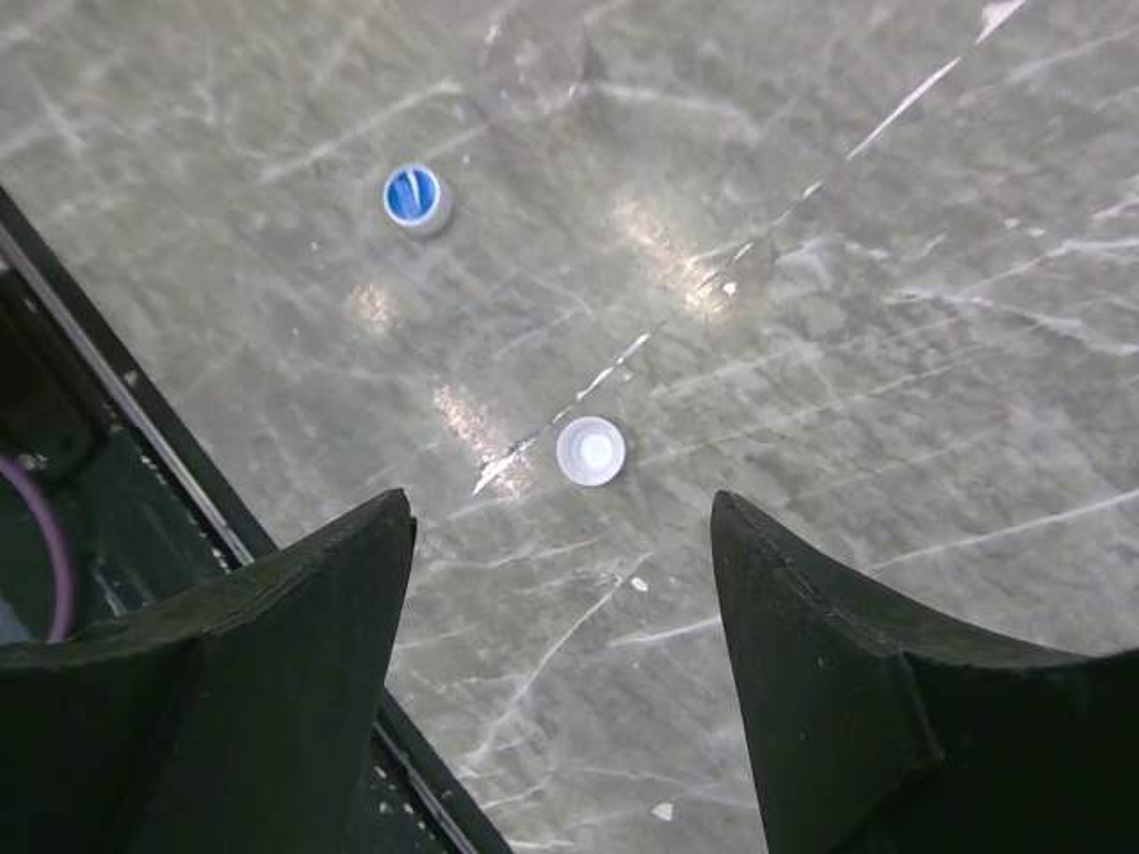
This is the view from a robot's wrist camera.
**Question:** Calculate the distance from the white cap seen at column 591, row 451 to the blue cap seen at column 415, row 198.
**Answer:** 14.6 centimetres

